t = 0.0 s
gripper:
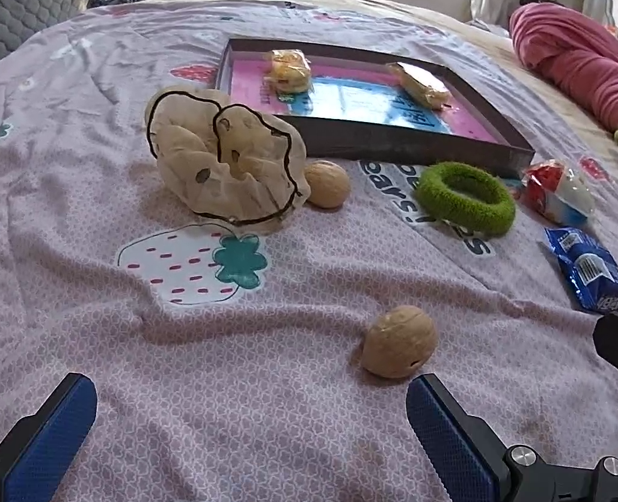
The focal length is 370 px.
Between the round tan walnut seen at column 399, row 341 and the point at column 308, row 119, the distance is 0.182 m.
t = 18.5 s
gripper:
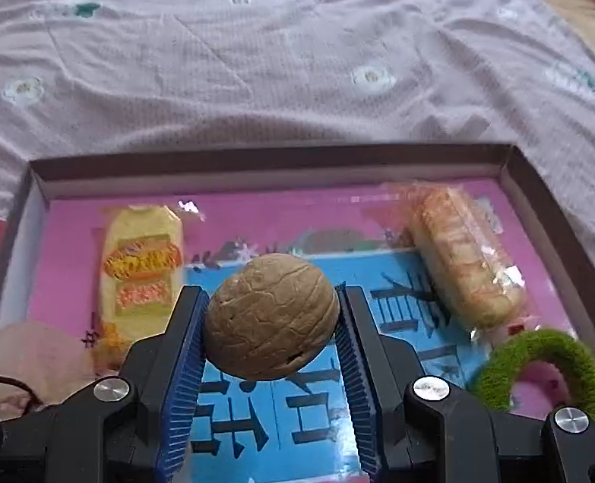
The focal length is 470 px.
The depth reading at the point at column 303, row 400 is 0.200 m.
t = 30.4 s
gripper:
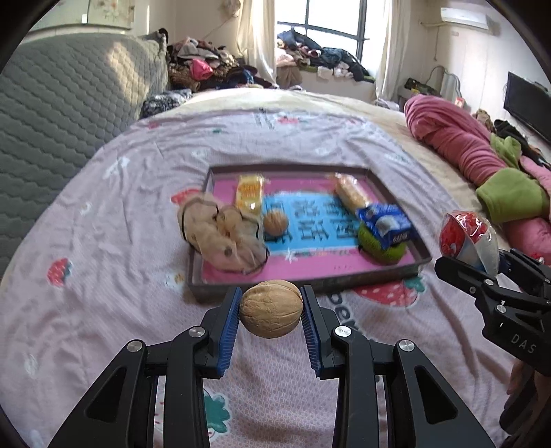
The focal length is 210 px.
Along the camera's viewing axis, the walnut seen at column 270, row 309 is 0.095 m out.
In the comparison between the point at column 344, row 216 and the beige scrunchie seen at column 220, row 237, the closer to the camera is the beige scrunchie seen at column 220, row 237.
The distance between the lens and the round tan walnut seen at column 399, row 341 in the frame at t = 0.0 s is 0.149 m.
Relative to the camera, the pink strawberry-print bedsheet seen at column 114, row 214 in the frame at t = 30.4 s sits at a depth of 0.286 m.
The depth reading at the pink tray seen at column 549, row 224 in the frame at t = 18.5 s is 0.257 m.
